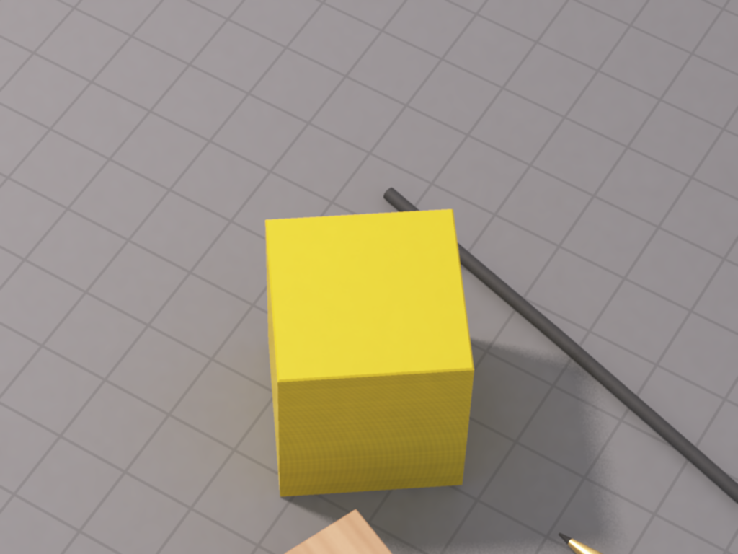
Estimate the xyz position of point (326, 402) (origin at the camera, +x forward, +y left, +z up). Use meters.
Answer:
(0.691, 0.012, -0.036)

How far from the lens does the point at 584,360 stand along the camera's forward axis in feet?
2.49

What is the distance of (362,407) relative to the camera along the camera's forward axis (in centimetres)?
69.5

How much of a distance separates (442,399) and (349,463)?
42mm

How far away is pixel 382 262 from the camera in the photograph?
2.308 ft

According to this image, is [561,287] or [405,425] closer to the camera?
[405,425]

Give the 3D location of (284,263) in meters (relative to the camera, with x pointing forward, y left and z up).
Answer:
(0.703, 0.025, 0.004)

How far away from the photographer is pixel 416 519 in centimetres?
73.1

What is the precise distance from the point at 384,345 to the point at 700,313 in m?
0.14

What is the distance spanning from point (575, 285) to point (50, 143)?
0.599 ft

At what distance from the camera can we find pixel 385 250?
70.6cm

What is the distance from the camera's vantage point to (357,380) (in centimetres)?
68.3

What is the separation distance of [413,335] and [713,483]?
0.12 m

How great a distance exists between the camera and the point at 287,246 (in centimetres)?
70.6

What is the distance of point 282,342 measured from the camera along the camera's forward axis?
0.69m

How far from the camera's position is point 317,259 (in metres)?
0.70

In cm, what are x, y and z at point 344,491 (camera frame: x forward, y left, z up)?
(73.4, 0.8, -6.5)

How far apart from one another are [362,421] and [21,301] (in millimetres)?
135

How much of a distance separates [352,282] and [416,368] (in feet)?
0.11

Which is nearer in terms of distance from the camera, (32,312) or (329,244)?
(329,244)

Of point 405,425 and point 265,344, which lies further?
point 265,344
